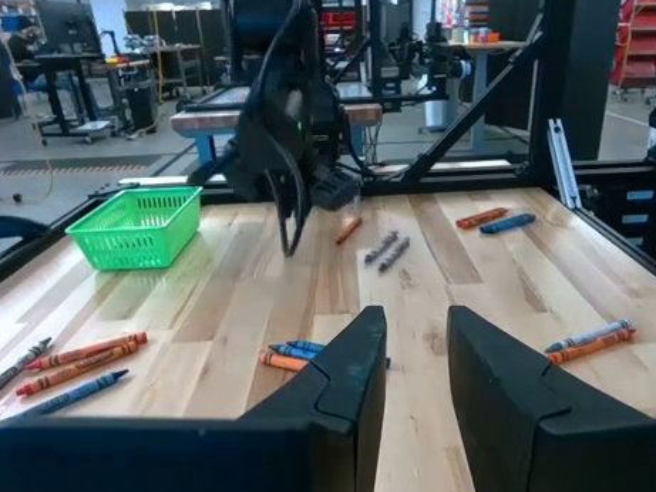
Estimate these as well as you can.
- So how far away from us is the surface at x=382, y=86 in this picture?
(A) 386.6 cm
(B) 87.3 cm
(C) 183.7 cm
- C
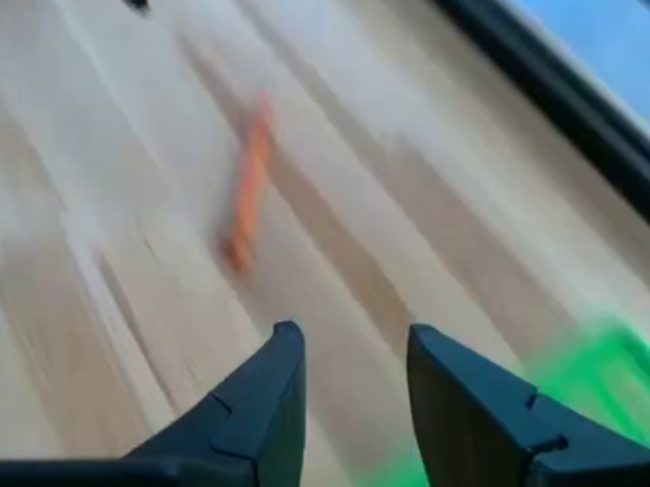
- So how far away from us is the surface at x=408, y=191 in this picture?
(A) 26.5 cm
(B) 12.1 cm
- A
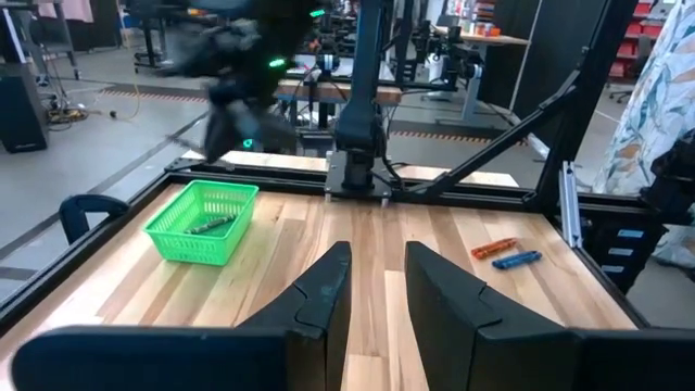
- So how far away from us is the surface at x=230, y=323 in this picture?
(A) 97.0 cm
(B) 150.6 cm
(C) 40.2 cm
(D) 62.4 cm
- C
